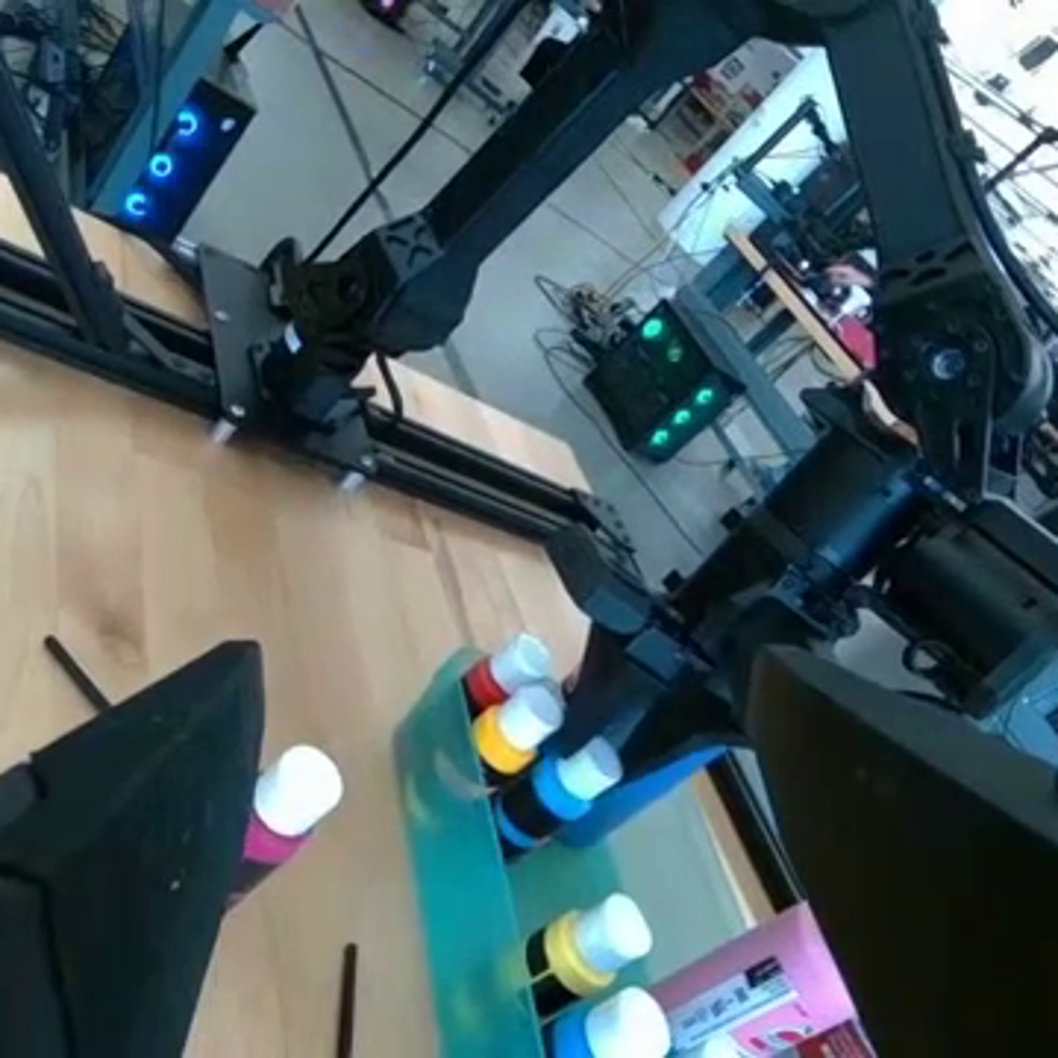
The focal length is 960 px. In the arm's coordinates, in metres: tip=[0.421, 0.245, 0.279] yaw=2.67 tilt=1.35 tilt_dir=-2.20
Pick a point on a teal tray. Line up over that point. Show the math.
Teal tray: at (486, 900)
Spot straight below the gripper: below the image
Gap right in the image ≈ 0.195 m
Gap up in the image ≈ 0.171 m
Image right, in the arm's axes = (cos(yaw), sin(yaw)) = (cos(2.67), sin(2.67)) = (-0.891, 0.454)
Image up, in the arm's axes = (-sin(yaw), cos(yaw)) = (-0.454, -0.891)
Move = gap right × image right + gap up × image up = 0.195 × (-0.891, 0.454) + 0.171 × (-0.454, -0.891) = (-0.251, -0.064) m
Goal = tip + move = (0.421, 0.245) + (-0.251, -0.064) = (0.170, 0.181) m
Length of the move = √((-0.251)² + (-0.064)²) = 0.259 m
Lined up before moving (within 0.02 m)? 0.259 ≥ 0.02, so no
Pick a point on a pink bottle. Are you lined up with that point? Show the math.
Pink bottle: at (762, 994)
Spot straight below the gripper: below the image
Gap right in the image ≈ 0.313 m
Gap up in the image ≈ 0.142 m
Image right, in the arm's axes = (cos(yaw), sin(yaw)) = (cos(2.67), sin(2.67)) = (-0.891, 0.454)
Image up, in the arm's axes = (-sin(yaw), cos(yaw)) = (-0.454, -0.891)
Move = gap right × image right + gap up × image up = 0.313 × (-0.891, 0.454) + 0.142 × (-0.454, -0.891) = (-0.343, 0.016) m
Goal = tip + move = (0.421, 0.245) + (-0.343, 0.016) = (0.078, 0.261) m
Length of the move = √((-0.343)² + 0.016²) = 0.343 m
Lined up (within 0.02 m)? 0.343 ≥ 0.02, so no
